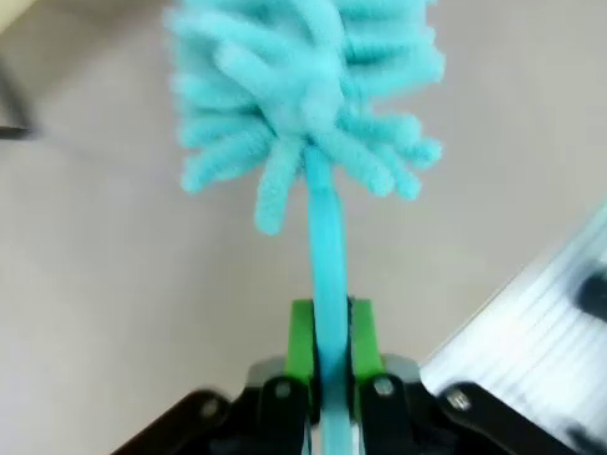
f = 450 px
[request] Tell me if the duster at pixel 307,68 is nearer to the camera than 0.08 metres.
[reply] no
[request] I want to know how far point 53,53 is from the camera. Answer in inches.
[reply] 12.0 inches
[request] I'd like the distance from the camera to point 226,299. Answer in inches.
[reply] 14.1 inches
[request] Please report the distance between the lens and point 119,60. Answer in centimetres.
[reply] 31.5 centimetres
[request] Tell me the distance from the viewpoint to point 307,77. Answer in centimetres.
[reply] 11.2 centimetres
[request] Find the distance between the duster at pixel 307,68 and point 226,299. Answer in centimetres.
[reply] 27.4 centimetres
